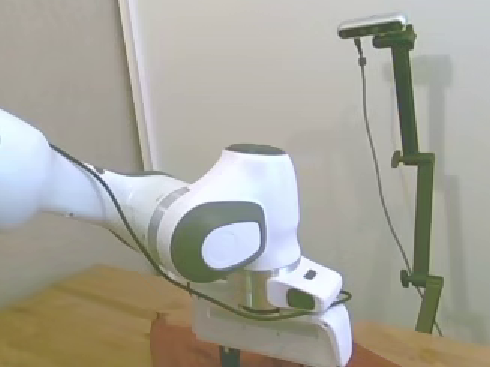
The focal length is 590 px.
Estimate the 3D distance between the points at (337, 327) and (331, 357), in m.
0.042
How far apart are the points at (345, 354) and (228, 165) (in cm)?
24.4
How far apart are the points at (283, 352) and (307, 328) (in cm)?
4.7
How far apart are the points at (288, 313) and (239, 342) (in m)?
0.093
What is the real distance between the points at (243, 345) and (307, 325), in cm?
9.3
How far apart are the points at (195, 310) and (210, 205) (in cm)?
21.0
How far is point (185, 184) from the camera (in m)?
0.639
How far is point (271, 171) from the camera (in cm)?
61.9
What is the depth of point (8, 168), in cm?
46.1
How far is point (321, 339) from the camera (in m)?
0.660
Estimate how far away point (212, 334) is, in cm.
74.3
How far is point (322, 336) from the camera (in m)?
0.658
